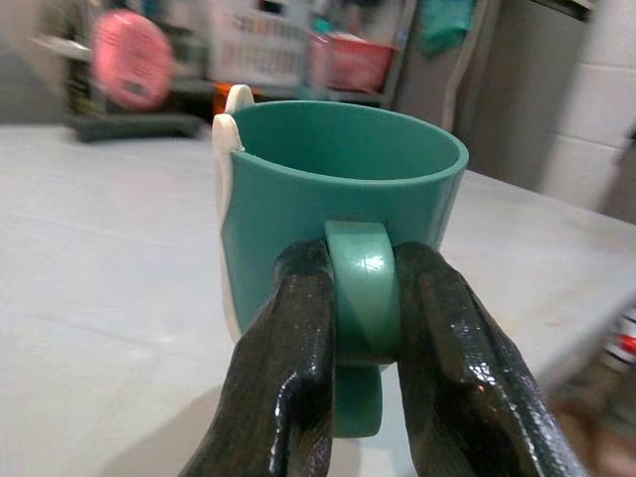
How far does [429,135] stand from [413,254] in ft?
0.259

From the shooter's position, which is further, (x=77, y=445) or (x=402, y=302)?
(x=77, y=445)

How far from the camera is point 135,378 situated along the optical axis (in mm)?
252

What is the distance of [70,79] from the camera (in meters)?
0.802

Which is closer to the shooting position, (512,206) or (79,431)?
(79,431)

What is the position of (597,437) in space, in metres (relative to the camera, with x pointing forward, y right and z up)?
(0.911, 0.635, -0.465)

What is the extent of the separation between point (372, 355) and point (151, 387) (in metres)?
0.216

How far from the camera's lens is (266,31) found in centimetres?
86.0

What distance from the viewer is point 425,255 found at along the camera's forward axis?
0.082 meters

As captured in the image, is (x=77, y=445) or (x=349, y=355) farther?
(x=77, y=445)

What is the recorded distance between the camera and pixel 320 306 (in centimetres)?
6.8

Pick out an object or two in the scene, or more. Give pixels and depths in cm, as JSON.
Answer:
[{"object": "teal mug", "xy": [343, 199], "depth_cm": 9.4}]

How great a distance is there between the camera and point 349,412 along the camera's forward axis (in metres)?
0.092

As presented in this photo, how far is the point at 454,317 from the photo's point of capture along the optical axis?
6.5 centimetres

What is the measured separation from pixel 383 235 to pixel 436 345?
0.035 metres

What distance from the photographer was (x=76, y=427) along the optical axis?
0.696ft

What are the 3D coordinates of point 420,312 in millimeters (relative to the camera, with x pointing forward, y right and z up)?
(68, 17, -13)

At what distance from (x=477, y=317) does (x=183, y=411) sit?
220 mm
